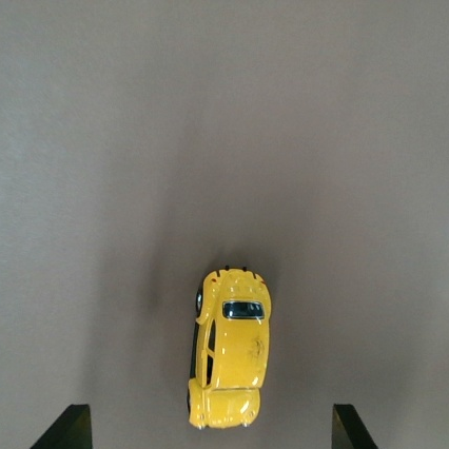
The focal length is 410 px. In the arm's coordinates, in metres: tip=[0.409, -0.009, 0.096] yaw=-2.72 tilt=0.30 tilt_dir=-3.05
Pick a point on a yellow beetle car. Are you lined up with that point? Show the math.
Yellow beetle car: at (229, 345)
Going straight down, the gripper lands at: (176, 326)
Error right in the picture ≈ 0.026 m
Error up in the picture ≈ -0.002 m
Picture right, in the arm's axes = (cos(yaw), sin(yaw)) = (cos(-2.72), sin(-2.72)) = (-0.912, -0.409)
Picture up, in the arm's axes = (-sin(yaw), cos(yaw)) = (0.409, -0.912)
Move = error right × picture right + error up × picture up = 0.026 × (-0.912, -0.409) + (-0.002) × (0.409, -0.912) = (-0.025, -0.009) m
Target = tip + move = (0.409, -0.009) + (-0.025, -0.009) = (0.384, -0.018) m
Distance to move = √((-0.025)² + (-0.009)²) = 0.027 m
Lined up (within 0.02 m)? 0.027 ≥ 0.02, so no
